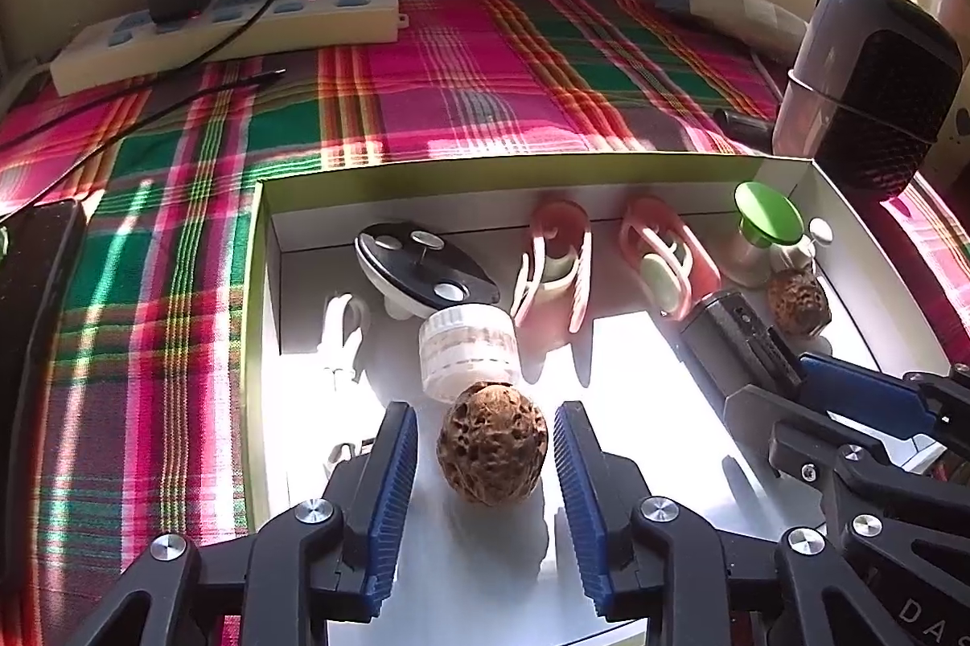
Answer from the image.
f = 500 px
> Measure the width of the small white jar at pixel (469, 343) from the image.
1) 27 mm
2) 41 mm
1)
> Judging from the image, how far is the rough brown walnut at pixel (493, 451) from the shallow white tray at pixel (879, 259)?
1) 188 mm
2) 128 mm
1)
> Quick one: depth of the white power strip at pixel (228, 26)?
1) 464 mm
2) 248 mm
2)
